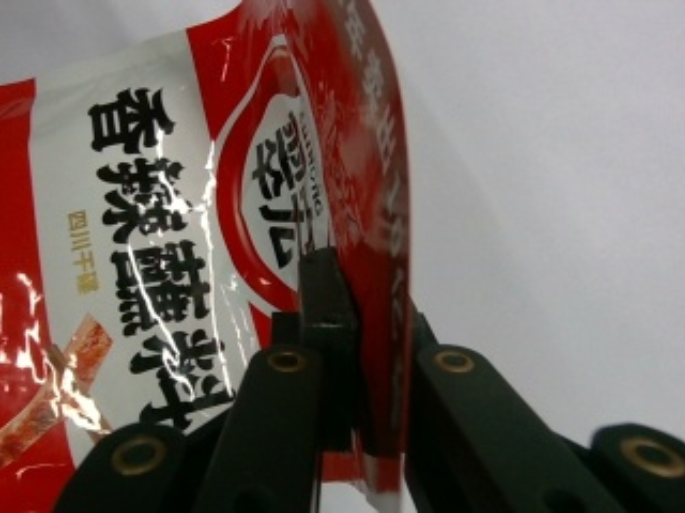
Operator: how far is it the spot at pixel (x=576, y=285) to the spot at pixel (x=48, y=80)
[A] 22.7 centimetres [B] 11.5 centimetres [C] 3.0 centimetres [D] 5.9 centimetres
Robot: [A]
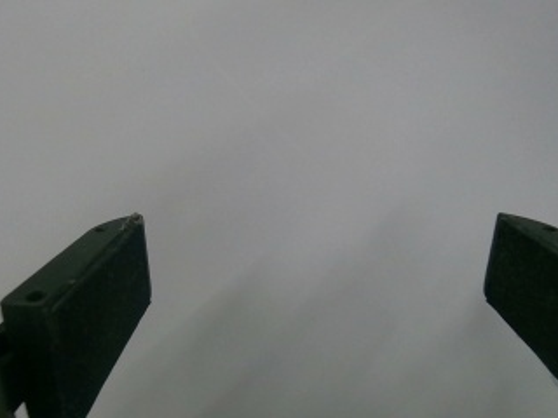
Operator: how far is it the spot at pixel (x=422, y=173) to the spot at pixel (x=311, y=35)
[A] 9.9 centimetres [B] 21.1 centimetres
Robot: [A]
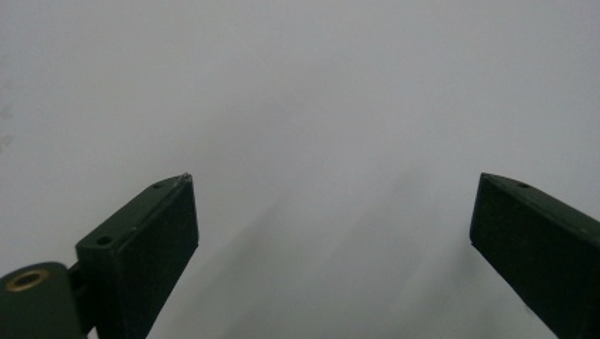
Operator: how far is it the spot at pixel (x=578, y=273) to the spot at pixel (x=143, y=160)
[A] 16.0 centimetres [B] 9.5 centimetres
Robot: [A]
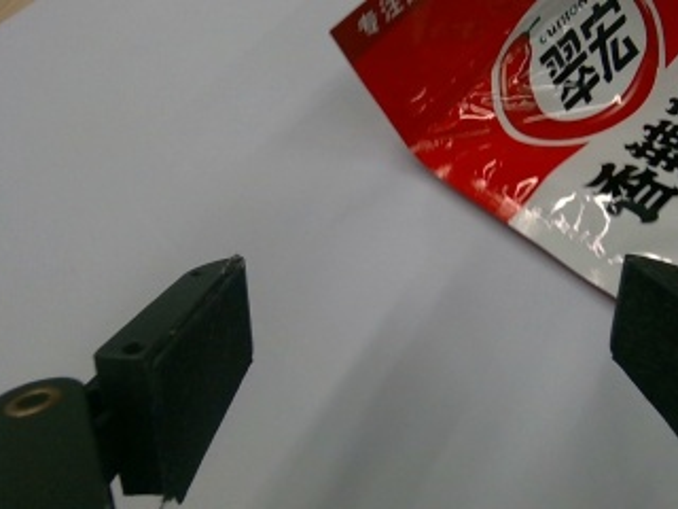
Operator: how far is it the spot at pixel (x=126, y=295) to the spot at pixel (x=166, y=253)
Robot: 2.1 centimetres
